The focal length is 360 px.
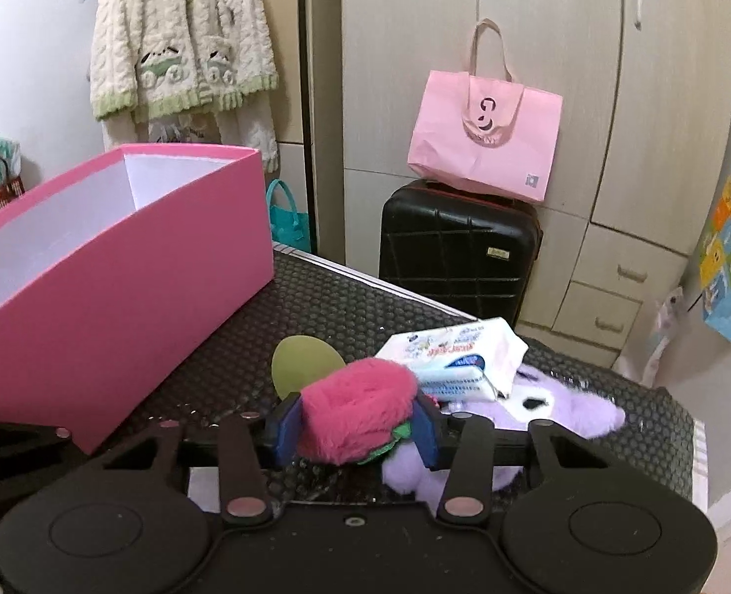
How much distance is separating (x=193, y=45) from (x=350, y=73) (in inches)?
17.77

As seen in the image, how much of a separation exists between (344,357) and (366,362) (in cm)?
9.2

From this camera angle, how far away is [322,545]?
4.5 cm

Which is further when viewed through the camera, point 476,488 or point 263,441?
point 263,441

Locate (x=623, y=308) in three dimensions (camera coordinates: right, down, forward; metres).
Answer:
(0.777, 0.023, 0.912)

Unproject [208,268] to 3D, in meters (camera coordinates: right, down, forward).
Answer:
(-0.103, -0.020, 0.227)

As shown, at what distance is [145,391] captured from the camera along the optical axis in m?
0.20

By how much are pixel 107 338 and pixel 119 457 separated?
13.0 centimetres

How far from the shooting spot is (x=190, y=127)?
1215mm

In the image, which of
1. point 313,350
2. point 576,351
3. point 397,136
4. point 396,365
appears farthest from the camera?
point 576,351

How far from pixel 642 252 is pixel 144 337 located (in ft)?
3.60

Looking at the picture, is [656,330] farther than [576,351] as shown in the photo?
No

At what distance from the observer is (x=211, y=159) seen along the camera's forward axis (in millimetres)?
261

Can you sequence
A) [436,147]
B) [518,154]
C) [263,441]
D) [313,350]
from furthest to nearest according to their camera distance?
[436,147]
[518,154]
[313,350]
[263,441]

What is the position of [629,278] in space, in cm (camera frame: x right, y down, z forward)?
(75.6, -6.4, 85.8)

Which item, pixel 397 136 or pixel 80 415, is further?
pixel 397 136

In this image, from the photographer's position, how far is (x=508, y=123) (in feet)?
2.29

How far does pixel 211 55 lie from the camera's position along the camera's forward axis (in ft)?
2.68

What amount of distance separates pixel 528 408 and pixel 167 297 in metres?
0.21

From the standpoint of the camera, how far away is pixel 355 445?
0.13 metres

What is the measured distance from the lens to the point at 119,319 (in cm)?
16.8

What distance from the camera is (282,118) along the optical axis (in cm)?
114.2

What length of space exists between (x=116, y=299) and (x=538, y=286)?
1054 mm
